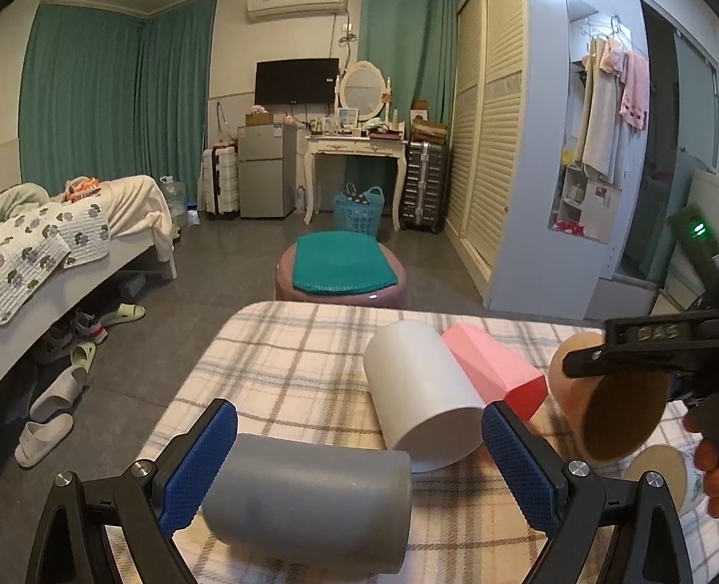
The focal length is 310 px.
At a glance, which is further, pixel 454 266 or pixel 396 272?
pixel 454 266

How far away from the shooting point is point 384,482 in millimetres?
121

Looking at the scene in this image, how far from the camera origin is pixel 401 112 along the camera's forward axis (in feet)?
7.651

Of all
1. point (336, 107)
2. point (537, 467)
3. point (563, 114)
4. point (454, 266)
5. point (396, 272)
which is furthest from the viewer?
point (336, 107)

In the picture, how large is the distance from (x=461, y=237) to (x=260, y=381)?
6.580ft

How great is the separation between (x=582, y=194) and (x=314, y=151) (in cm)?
184.0

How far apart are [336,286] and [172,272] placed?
138.4 cm

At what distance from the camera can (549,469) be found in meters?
0.062

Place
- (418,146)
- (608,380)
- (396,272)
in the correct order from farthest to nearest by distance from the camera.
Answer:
(418,146) → (396,272) → (608,380)

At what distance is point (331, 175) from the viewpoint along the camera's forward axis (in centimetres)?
253.7

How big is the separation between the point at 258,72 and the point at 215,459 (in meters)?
3.075

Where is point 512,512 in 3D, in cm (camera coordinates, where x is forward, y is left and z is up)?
(15.7, -10.7, -15.0)

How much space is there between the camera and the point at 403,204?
2367mm

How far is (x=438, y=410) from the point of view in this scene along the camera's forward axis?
16.4 centimetres

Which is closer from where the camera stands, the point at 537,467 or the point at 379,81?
the point at 537,467

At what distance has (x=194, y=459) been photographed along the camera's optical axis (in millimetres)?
71

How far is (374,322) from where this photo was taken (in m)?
0.359

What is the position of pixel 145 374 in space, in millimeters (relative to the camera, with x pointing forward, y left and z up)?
(895, 761, -279)

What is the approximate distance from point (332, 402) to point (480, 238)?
1.626 meters

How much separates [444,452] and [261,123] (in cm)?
264.8

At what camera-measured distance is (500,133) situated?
134.0cm

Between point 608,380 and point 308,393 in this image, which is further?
point 308,393

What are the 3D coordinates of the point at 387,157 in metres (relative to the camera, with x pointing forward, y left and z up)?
(2.386, -0.226, 1.101)
